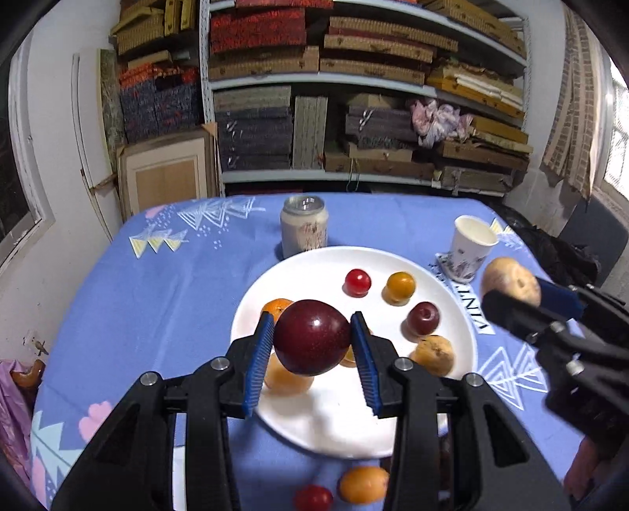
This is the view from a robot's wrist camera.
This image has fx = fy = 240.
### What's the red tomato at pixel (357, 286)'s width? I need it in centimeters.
about 3.2 cm

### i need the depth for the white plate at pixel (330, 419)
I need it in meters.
about 0.181 m

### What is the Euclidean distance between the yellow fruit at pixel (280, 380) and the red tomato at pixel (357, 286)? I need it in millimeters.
about 145 mm

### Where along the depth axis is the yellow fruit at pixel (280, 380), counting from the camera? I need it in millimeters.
about 189 mm

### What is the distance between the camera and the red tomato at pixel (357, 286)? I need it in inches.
about 11.2 in

